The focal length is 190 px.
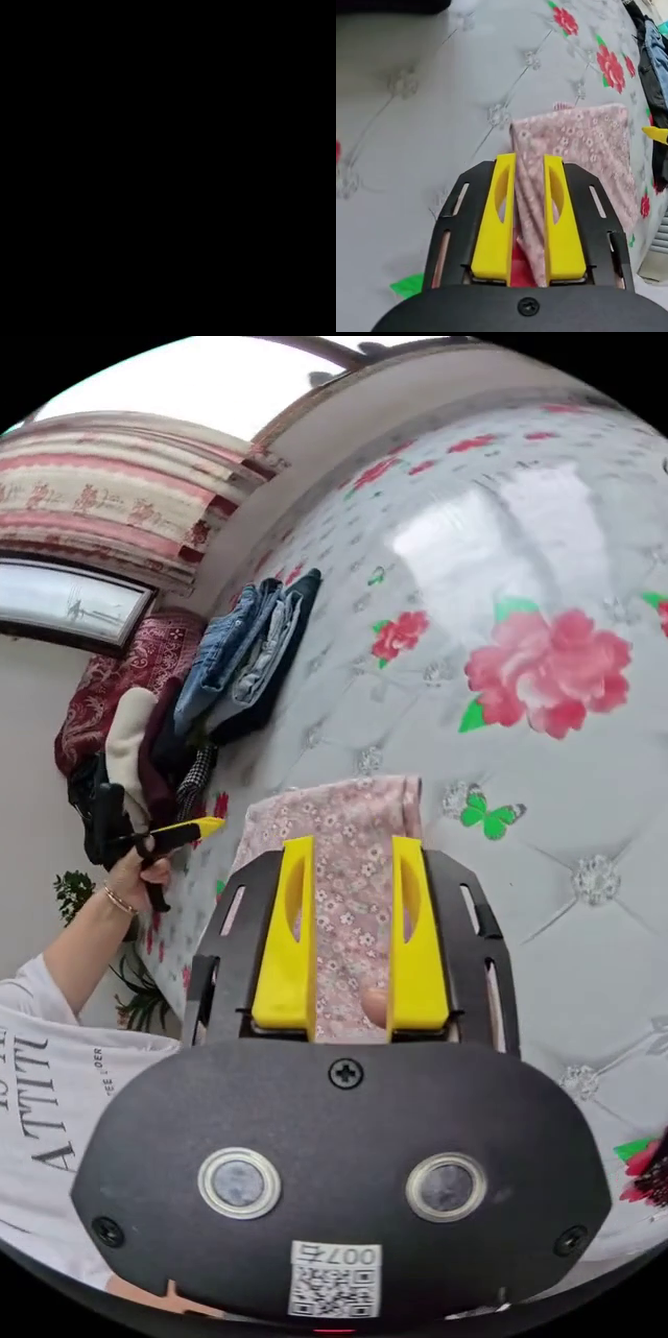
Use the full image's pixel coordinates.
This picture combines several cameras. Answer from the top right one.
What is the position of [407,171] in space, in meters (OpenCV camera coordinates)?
(-0.096, 0.007, 0.186)

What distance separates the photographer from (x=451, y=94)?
0.210 metres

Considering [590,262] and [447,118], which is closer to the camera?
[590,262]

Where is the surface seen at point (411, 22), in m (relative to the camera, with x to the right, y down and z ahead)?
(-0.117, -0.169, 0.184)

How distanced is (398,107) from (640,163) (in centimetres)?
55.8

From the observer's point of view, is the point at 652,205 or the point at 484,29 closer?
the point at 484,29

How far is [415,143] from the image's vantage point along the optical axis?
0.191 metres

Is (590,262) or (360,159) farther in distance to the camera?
(360,159)

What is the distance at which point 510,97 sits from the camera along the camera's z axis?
0.248 m

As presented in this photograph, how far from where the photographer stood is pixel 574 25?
0.335m

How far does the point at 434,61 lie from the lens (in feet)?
0.657

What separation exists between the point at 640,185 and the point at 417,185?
0.526 m

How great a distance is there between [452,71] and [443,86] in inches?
0.88

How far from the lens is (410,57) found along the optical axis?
0.613 feet

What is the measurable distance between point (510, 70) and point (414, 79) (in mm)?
130

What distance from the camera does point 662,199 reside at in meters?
0.540

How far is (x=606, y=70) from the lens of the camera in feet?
1.248

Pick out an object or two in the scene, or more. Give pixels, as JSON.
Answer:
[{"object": "pink floral pants", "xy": [589, 143]}]
